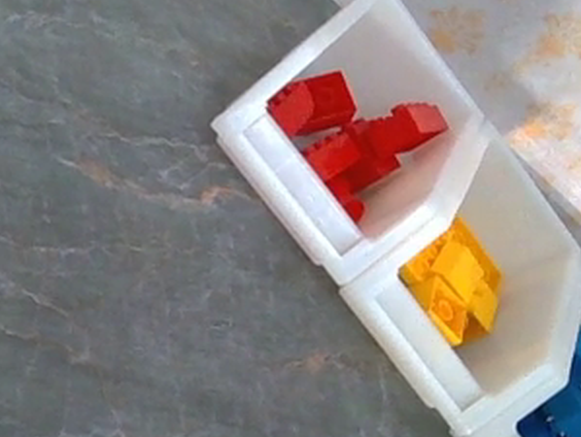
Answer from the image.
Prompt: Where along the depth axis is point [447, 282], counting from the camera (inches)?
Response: 19.7 inches from the camera.

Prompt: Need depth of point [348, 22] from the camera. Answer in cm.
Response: That's 48.3 centimetres.

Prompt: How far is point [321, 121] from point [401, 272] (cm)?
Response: I'd say 11.2 centimetres.

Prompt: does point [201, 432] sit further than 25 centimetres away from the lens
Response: yes

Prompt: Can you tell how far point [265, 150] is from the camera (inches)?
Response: About 17.1 inches.

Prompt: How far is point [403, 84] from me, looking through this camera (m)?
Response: Estimated at 0.560 metres.

